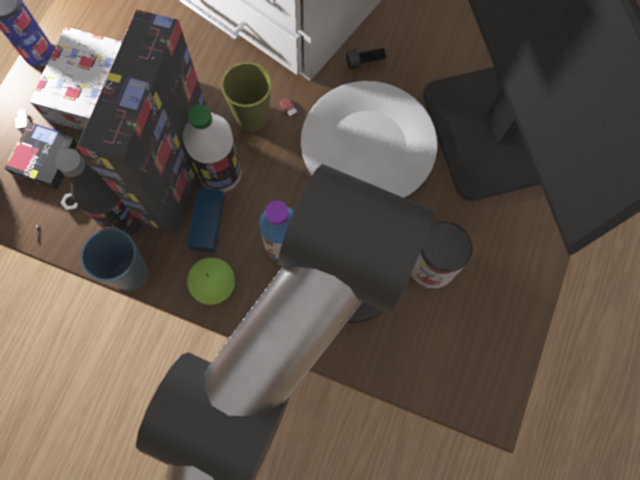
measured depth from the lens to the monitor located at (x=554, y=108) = 79 centimetres
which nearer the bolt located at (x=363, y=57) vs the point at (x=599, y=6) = the point at (x=599, y=6)
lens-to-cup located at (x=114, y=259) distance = 93 centimetres
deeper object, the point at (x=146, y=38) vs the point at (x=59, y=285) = the point at (x=59, y=285)
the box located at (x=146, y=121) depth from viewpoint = 74 centimetres
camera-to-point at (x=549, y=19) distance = 75 centimetres
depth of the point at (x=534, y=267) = 96 centimetres
